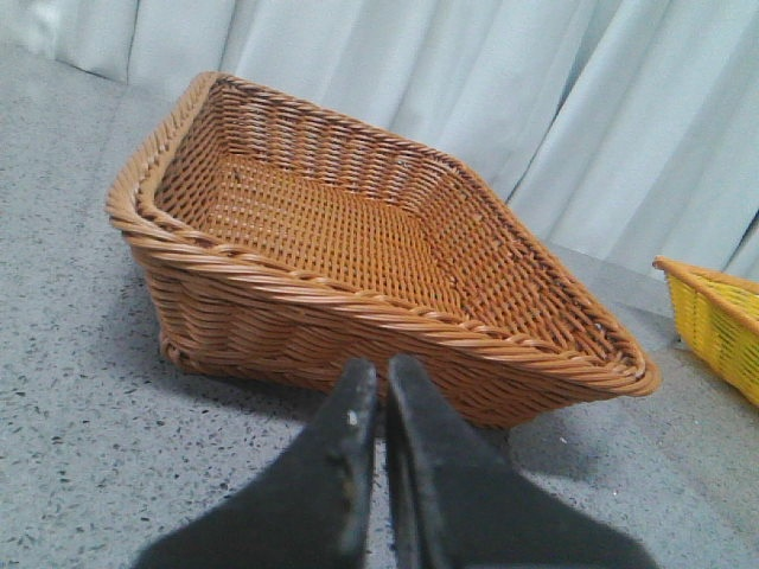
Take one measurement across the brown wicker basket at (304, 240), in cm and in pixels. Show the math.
Physical size ~ 23.5 cm
Opposite edges: (111, 188), (658, 381)
Apparent size = sqrt((658 - 111)**2 + (381 - 188)**2) = 580 px
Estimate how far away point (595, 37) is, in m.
0.62
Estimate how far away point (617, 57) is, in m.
0.62
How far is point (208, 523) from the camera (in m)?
0.06
